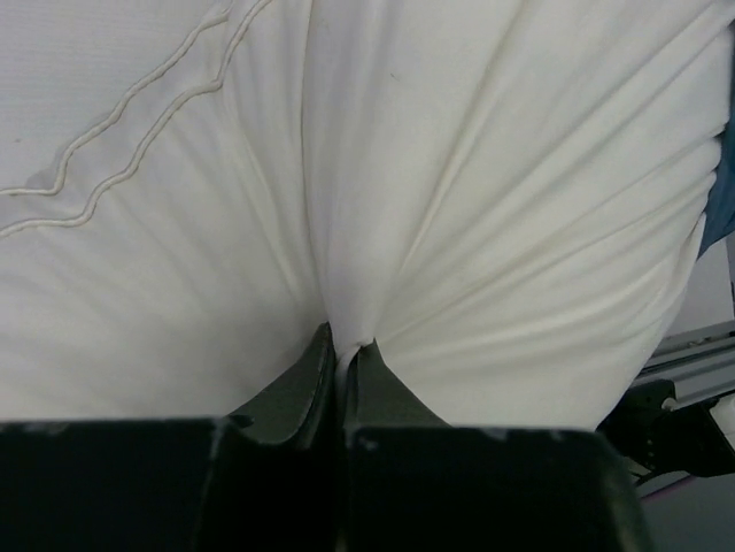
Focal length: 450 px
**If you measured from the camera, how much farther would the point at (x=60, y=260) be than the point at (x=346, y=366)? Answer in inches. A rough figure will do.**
4

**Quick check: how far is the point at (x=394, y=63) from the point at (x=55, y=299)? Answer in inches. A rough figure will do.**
8

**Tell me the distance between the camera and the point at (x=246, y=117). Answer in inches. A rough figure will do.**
9

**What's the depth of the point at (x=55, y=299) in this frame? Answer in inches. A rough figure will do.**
8

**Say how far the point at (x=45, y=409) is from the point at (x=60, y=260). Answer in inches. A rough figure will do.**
3

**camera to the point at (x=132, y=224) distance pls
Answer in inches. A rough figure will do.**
9

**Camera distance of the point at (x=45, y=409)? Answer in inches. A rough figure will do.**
8

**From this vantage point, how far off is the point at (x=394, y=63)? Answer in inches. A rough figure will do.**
9

